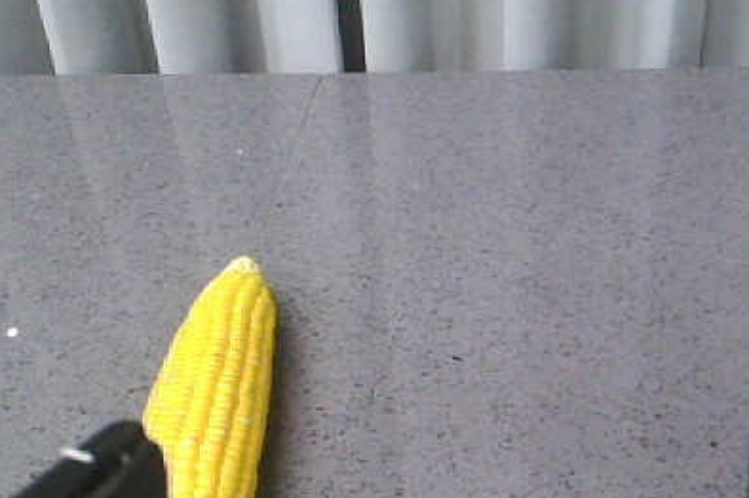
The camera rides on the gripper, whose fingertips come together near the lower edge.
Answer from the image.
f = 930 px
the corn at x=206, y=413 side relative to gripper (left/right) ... left
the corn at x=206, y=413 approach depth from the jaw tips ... 219 mm
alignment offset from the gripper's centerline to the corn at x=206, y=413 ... left 99 mm and down 127 mm
